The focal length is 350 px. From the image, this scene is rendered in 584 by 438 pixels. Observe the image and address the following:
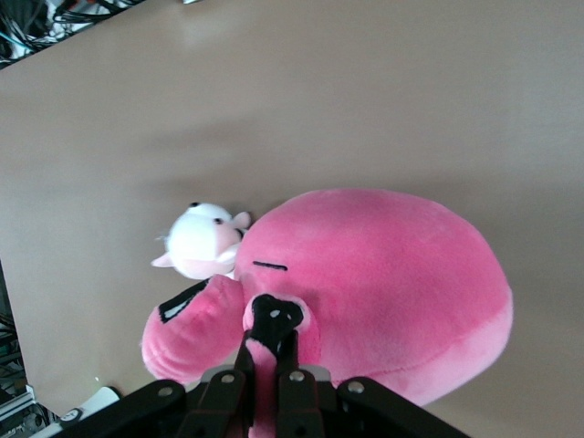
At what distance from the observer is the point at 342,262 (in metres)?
0.18

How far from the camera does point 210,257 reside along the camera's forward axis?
485 millimetres

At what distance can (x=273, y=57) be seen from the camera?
1.787ft

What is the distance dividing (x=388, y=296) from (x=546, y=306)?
1.147 ft

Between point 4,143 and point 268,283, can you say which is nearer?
point 268,283

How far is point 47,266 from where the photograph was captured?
1.11 m

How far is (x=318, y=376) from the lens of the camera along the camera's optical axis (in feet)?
0.41

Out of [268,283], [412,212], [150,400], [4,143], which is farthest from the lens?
[4,143]

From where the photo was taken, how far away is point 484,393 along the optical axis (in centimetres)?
46.8

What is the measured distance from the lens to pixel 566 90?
0.37 meters

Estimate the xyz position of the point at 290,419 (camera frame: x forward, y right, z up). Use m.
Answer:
(0.089, -0.001, -0.051)

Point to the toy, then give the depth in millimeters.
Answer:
(382, 275), 181 millimeters

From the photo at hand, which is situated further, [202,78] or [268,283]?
[202,78]

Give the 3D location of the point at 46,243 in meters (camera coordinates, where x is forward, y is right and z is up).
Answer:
(1.086, -0.768, -0.071)

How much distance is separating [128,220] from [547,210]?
0.81 meters

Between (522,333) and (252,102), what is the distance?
50.6 cm

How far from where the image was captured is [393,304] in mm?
174

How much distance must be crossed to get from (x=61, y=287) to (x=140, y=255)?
1.510ft
